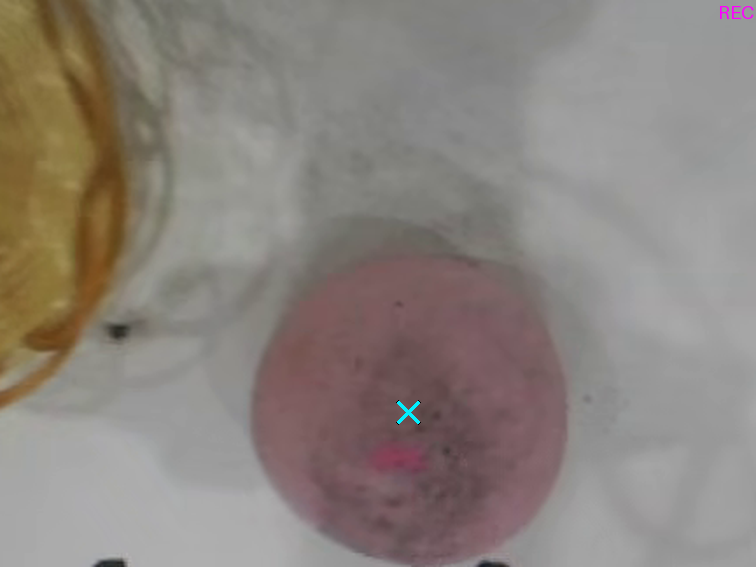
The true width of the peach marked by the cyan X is 61mm.
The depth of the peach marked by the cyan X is 157mm.
